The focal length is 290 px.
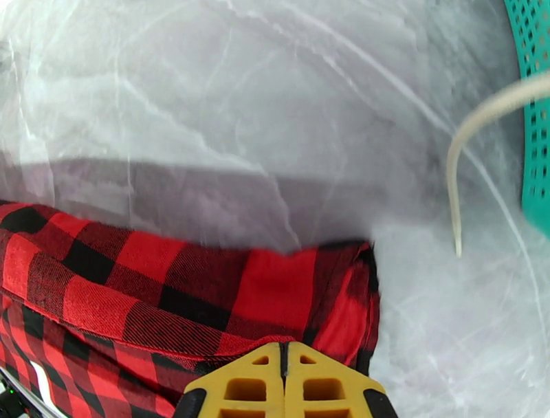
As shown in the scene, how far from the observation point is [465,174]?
14.0 centimetres

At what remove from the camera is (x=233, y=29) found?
5.90 inches

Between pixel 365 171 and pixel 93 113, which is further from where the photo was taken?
pixel 93 113

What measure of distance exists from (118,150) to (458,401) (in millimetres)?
309

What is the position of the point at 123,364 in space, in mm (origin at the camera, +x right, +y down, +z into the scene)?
(-128, 122, 178)

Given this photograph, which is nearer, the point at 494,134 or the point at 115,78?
the point at 494,134

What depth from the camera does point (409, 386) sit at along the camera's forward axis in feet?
0.51

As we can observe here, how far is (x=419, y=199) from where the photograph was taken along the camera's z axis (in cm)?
14.5

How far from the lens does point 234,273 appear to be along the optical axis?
0.493 feet

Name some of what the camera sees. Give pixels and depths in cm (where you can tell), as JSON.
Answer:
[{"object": "pale cord", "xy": [474, 124]}, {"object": "shirt", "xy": [206, 288], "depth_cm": 14.7}]

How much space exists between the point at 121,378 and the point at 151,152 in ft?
0.58

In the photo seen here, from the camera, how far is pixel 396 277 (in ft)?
0.49

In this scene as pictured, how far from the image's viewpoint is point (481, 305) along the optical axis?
5.66 inches

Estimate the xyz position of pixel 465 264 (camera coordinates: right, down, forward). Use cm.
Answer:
(10.8, 3.2, 14.4)

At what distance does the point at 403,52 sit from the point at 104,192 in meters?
0.21

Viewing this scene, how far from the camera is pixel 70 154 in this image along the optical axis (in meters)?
0.17

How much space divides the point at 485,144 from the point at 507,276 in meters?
0.09
